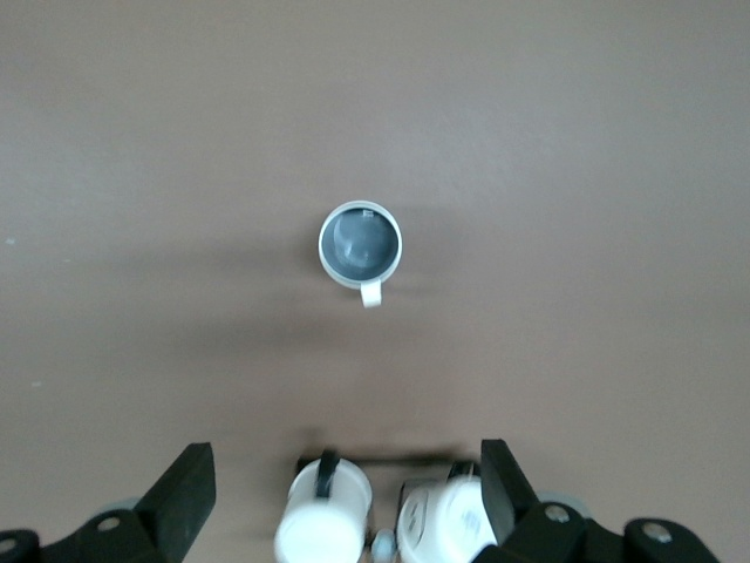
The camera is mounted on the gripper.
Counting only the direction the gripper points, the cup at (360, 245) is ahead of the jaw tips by 38 cm.
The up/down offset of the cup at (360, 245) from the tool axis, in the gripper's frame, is 6 cm up.
